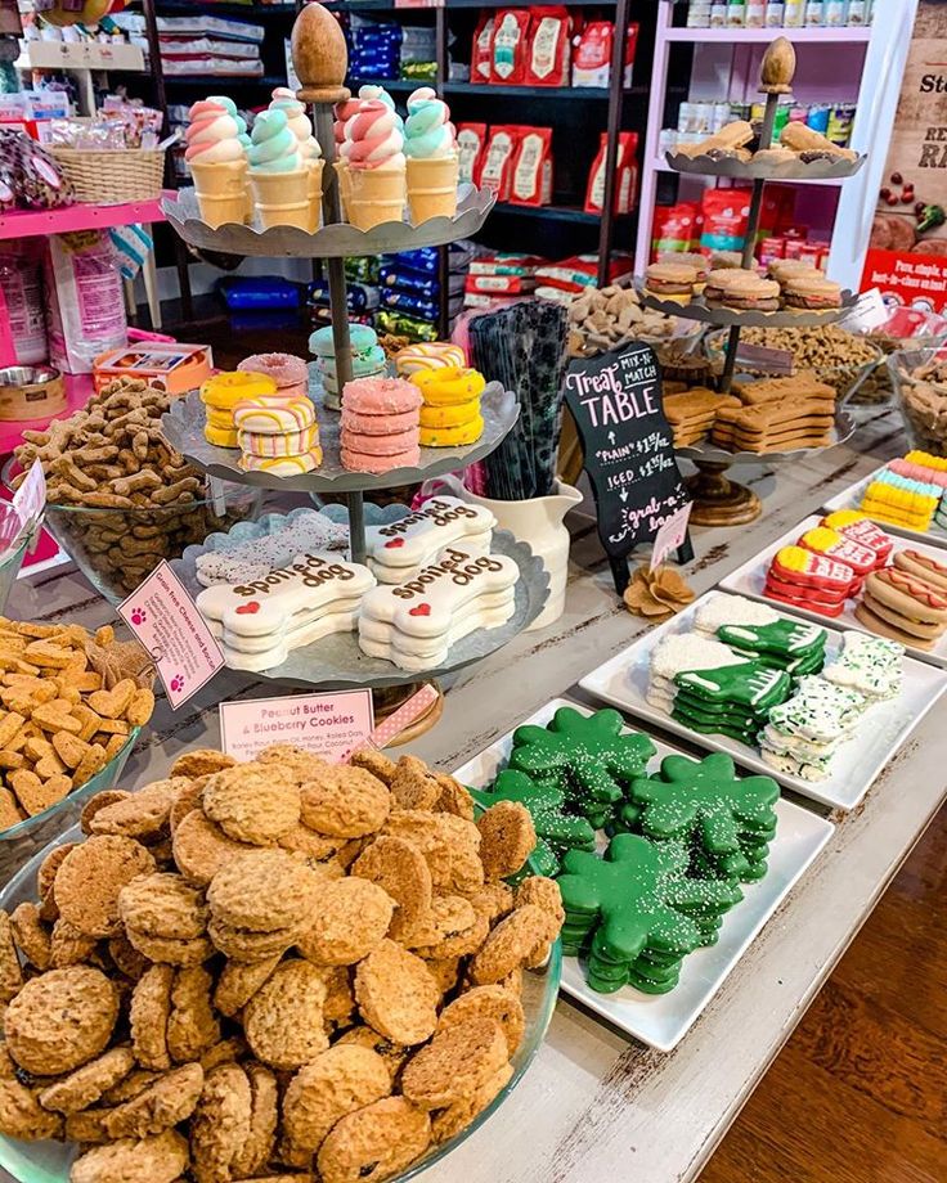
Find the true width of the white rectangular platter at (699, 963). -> 0.8 ft
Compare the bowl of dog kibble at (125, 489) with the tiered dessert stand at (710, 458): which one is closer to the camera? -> the bowl of dog kibble
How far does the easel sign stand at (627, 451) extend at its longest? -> 1.0 ft
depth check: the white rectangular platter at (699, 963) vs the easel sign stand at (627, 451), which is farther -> the easel sign stand
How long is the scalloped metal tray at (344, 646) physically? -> 1.2 ft
